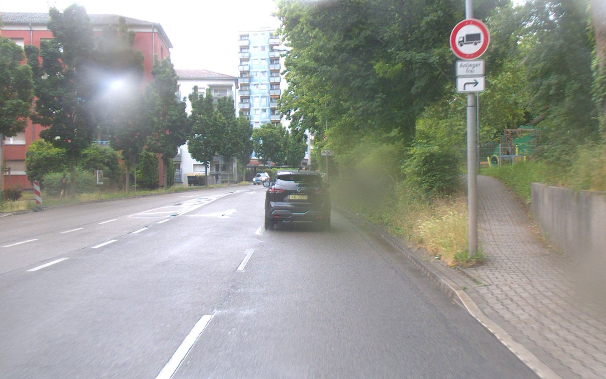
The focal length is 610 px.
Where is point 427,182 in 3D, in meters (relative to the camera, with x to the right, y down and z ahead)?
(2.97, -0.17, 14.57)

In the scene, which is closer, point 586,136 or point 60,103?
point 586,136

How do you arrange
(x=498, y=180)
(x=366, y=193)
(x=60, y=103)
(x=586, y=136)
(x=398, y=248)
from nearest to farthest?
(x=586, y=136) → (x=398, y=248) → (x=498, y=180) → (x=366, y=193) → (x=60, y=103)

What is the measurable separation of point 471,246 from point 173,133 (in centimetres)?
4772

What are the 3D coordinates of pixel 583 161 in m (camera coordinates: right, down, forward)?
(4.57, -0.43, 9.80)

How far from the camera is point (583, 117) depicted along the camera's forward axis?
11.3m

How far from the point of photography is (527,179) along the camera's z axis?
1559 cm

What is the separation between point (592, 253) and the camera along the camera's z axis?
8610mm

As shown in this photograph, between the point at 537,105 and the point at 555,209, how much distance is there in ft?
7.03

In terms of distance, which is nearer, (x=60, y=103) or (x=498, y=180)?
(x=498, y=180)

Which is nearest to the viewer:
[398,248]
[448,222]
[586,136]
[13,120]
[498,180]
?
[586,136]

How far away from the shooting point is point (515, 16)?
1122 centimetres

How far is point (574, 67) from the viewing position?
1039 centimetres

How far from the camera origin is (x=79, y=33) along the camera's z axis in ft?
114

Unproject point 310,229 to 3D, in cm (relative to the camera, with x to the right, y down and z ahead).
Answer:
(21, 100, 1632)

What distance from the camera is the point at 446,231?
1078 cm

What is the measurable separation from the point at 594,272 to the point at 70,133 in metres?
32.4

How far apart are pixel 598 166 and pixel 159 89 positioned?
172 feet

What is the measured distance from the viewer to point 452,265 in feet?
30.7

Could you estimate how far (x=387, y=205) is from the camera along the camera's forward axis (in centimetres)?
1862

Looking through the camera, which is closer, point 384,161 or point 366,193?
point 384,161

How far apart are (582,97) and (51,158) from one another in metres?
44.0

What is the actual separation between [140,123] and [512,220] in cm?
3612
